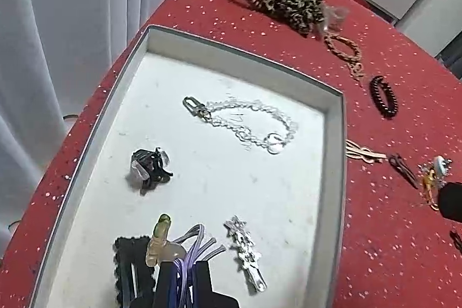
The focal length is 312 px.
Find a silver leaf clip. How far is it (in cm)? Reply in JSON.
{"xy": [245, 260], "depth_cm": 23.8}
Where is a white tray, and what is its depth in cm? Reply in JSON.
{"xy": [333, 169], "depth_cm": 26.2}
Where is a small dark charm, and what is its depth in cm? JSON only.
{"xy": [150, 169], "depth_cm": 23.3}
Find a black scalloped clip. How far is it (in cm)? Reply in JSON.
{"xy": [128, 270], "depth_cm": 21.9}
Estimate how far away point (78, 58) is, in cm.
58.7
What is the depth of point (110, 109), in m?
0.247
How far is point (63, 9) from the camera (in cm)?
43.2
